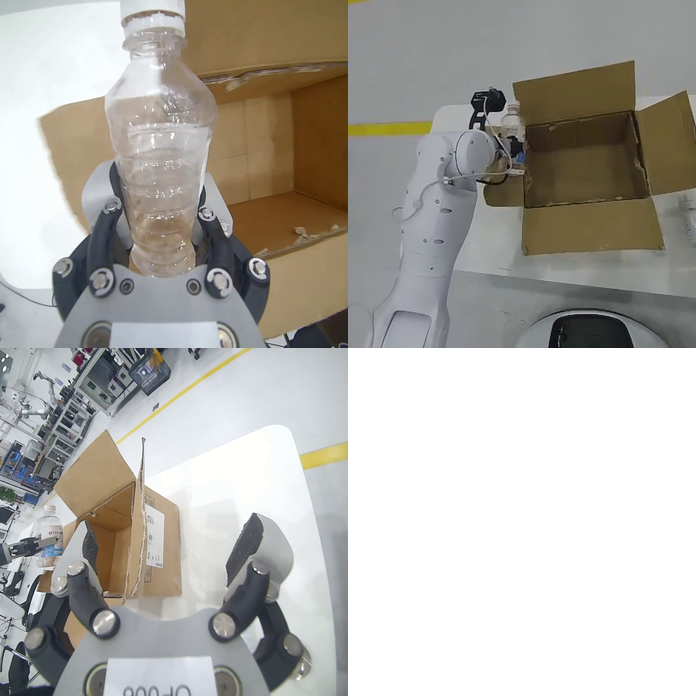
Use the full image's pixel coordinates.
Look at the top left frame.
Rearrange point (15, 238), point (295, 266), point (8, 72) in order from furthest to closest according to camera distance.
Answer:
point (15, 238) → point (8, 72) → point (295, 266)

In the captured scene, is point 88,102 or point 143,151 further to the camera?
point 88,102

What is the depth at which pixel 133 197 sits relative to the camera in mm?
87

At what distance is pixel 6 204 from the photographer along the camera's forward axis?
0.294 meters

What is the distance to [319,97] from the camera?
0.929 ft

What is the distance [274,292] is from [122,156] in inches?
10.99

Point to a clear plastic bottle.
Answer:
[161, 149]

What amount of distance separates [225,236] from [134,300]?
4.9 centimetres

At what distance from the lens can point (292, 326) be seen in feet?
0.704

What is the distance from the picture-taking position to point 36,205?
306 mm

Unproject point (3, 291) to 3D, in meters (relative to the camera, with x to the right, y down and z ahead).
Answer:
(-1.223, 0.849, 0.923)

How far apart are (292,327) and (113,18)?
584mm

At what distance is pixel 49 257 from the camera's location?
1.093 ft

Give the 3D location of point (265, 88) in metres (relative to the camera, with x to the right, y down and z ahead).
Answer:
(0.154, -0.144, 0.269)

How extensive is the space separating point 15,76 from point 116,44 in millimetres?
197

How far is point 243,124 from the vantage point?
0.345 metres

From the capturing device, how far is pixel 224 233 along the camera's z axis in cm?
8.3

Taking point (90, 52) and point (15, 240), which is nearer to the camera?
point (90, 52)
